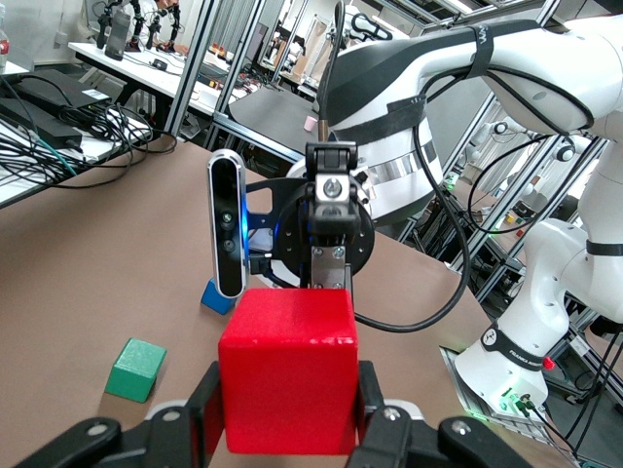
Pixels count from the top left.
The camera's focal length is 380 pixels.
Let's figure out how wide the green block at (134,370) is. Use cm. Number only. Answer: 5.1
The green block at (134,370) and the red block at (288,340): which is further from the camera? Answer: green block
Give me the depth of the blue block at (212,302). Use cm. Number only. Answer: 68.2
